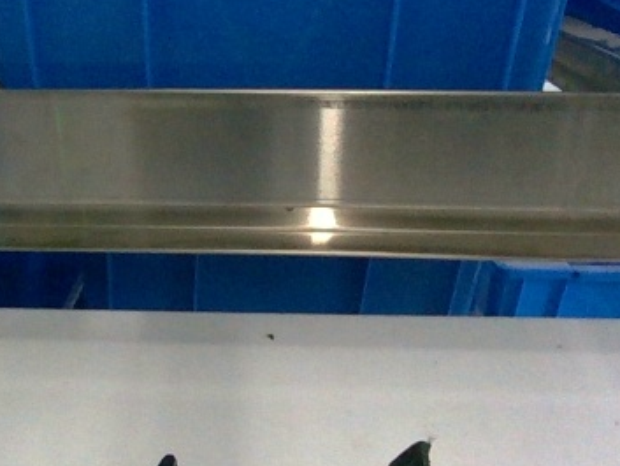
- sensor-to-surface at 374,419 distance: 16.9 inches
- depth of the surface at 324,342: 19.0 inches
- distance the surface at 139,53 to the surface at 30,106: 2.6 inches
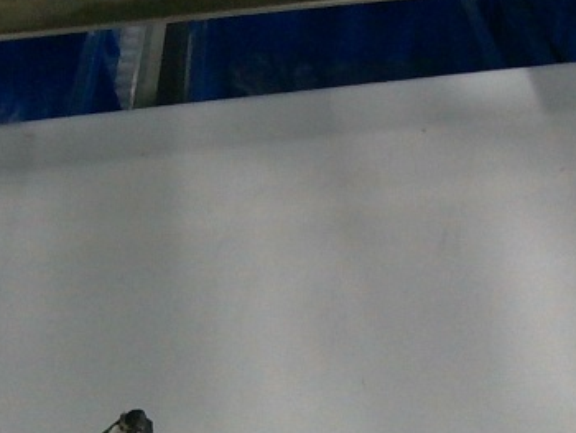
- sensor-to-surface at 285,349 distance: 10.5 inches
- depth of the surface at 478,152: 12.3 inches
- distance the surface at 344,219 to the surface at 275,363: 2.9 inches
